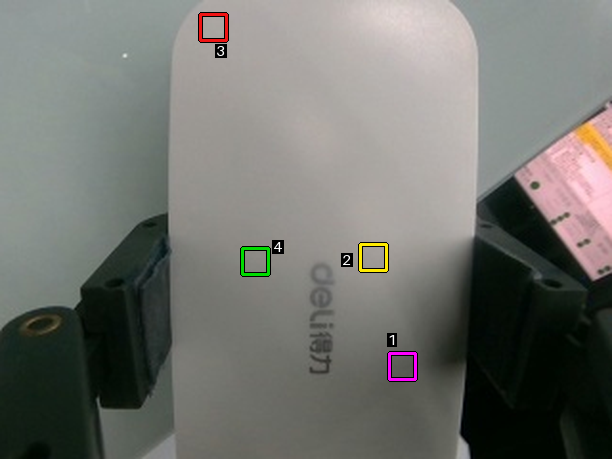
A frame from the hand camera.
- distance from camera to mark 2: 89 mm
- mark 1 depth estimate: 91 mm
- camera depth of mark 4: 88 mm
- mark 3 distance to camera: 84 mm
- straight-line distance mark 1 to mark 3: 82 mm
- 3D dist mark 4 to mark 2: 25 mm
